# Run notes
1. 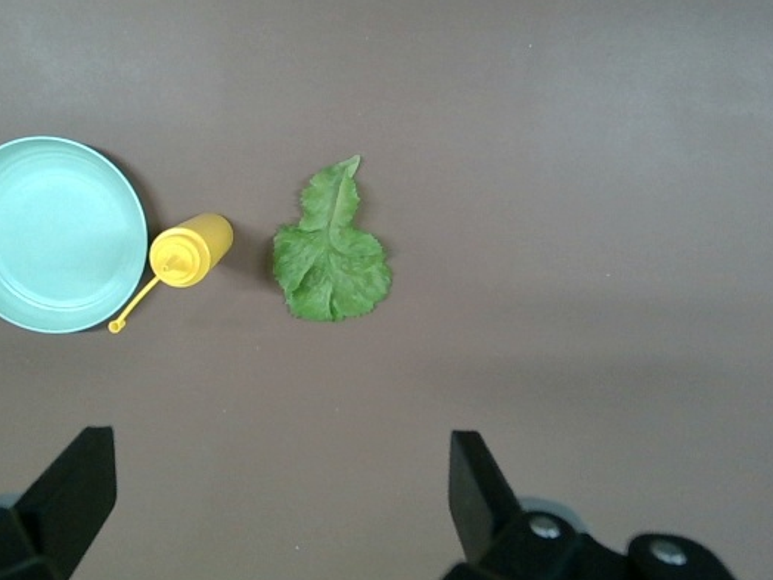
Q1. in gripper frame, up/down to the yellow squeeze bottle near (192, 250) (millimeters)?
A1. up 17mm

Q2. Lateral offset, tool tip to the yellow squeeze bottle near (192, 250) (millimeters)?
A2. left 88mm

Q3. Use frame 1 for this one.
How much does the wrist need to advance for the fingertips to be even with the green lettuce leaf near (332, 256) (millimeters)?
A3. approx. 411mm

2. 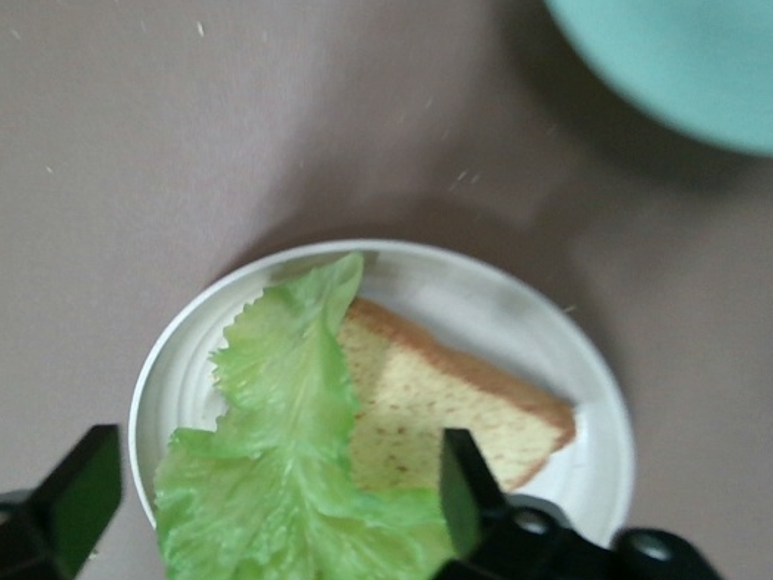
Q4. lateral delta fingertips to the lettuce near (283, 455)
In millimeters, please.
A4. left 4mm

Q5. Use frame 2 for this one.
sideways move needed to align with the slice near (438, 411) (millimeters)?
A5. right 56mm

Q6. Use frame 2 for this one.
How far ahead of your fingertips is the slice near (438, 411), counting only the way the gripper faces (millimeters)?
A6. approx. 57mm

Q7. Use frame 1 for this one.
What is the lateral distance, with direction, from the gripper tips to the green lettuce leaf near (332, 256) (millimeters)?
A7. right 22mm

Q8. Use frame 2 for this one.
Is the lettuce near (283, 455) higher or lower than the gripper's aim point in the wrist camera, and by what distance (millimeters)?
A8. down 28mm

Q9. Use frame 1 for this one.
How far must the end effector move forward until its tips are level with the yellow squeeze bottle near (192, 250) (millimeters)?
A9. approx. 277mm

